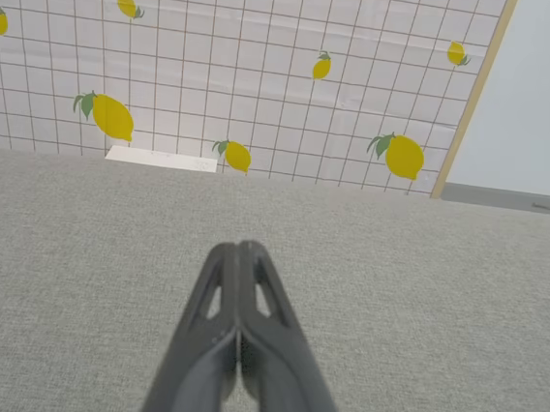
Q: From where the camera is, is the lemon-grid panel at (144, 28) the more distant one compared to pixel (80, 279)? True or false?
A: true
